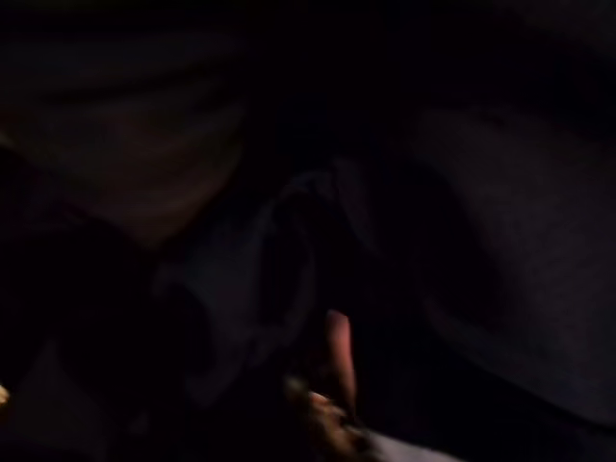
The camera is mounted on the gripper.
The camera sees the point at 124,214 at a depth of 7.9 centimeters.
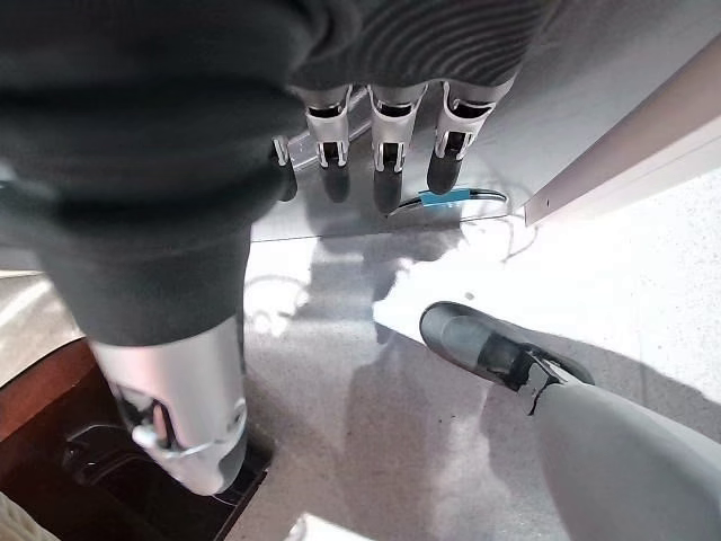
The camera sees the point at 72,65 at a depth of 4.1 centimeters.
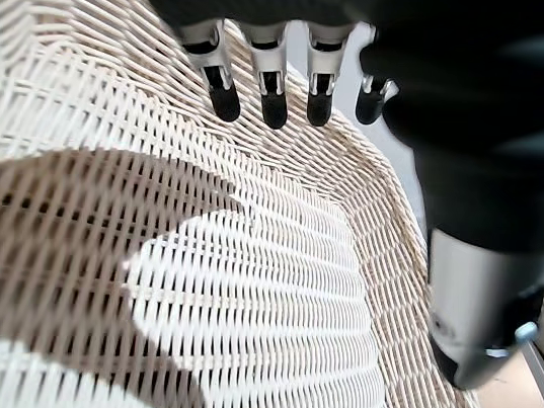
The camera sees the point at 240,187 at a depth of 23.6 centimeters.
